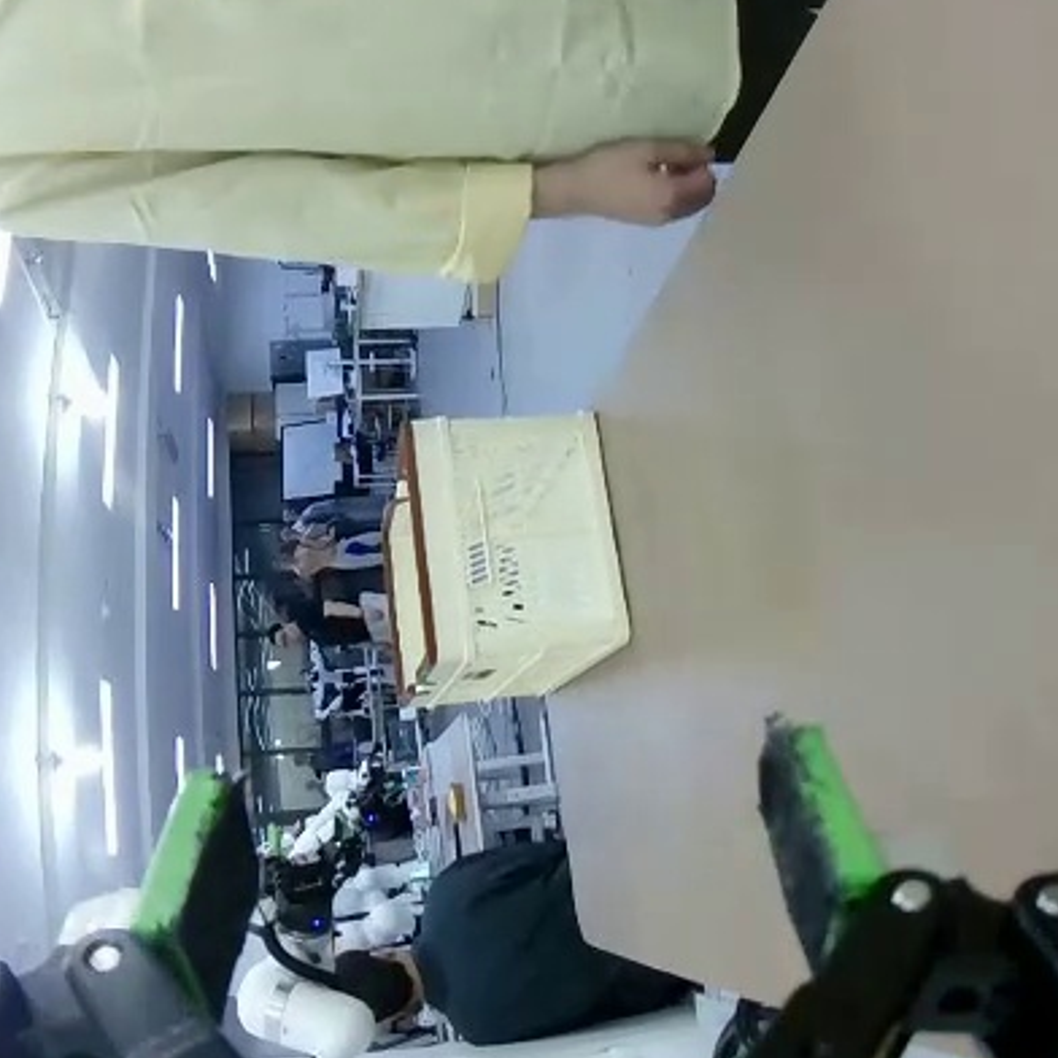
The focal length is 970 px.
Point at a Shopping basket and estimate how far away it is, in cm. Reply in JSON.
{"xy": [503, 546], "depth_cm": 94.9}
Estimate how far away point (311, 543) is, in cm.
538.9
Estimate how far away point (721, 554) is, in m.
0.74
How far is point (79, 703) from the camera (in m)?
4.65
